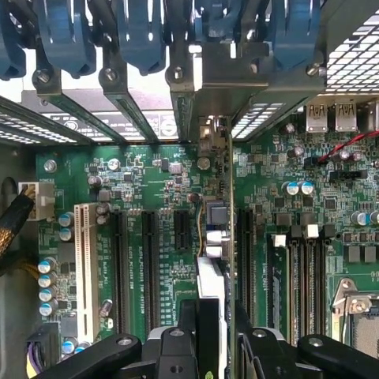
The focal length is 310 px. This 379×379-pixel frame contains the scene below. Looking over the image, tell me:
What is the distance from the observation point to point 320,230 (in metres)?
0.20

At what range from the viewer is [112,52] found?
0.09 metres

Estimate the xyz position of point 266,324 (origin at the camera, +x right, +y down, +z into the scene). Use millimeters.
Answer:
(51, 89, 204)

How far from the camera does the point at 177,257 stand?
0.20 m

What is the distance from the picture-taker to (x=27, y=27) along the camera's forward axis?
0.09 meters

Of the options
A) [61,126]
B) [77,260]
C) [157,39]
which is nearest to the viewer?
[157,39]

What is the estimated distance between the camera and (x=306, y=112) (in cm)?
18.8

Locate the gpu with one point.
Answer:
[216, 230]

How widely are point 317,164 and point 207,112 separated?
0.10m

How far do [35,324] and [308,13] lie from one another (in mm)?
226

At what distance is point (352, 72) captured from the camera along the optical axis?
137mm

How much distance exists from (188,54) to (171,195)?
120 millimetres

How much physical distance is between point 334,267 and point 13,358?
20.9cm

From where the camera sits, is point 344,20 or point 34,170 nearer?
point 344,20

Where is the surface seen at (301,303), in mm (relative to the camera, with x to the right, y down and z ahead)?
(74, 75, 203)

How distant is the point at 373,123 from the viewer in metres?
0.18

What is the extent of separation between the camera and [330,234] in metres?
0.19

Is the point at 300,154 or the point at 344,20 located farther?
the point at 300,154
